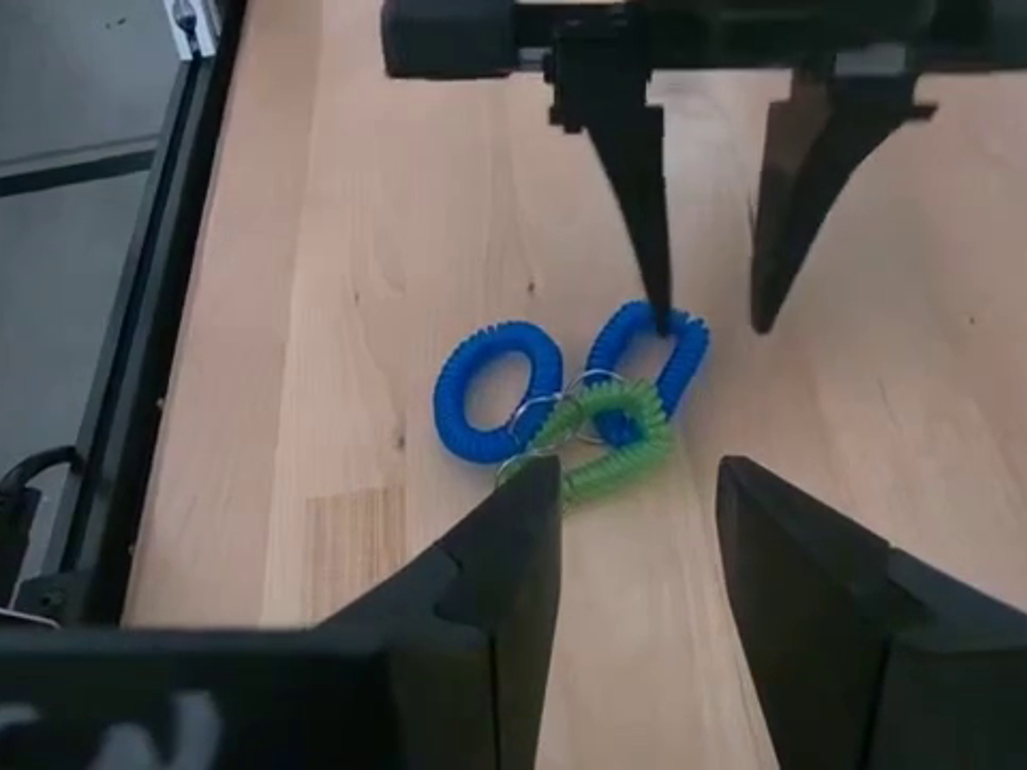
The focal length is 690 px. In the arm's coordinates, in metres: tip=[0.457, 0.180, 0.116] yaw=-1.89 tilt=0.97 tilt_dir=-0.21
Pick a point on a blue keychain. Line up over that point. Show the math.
Blue keychain: pixel (670, 345)
Where the gripper would land: (666, 651)
Gap right in the picture ≈ 0.008 m
Gap up in the picture ≈ 0.100 m
Picture right, in the arm's axes = (cos(yaw), sin(yaw)) = (cos(-1.89), sin(-1.89)) = (-0.314, -0.949)
Picture up, in the arm's axes = (-sin(yaw), cos(yaw)) = (0.949, -0.314)
Move = gap right × picture right + gap up × picture up = 0.008 × (-0.314, -0.949) + 0.100 × (0.949, -0.314) = (0.092, -0.039) m
Goal = tip + move = (0.457, 0.180) + (0.092, -0.039) = (0.549, 0.141) m
Length of the move = √(0.092² + (-0.039)²) = 0.100 m
Lined up to begin with (within 0.02 m)? 0.100 ≥ 0.02, so no
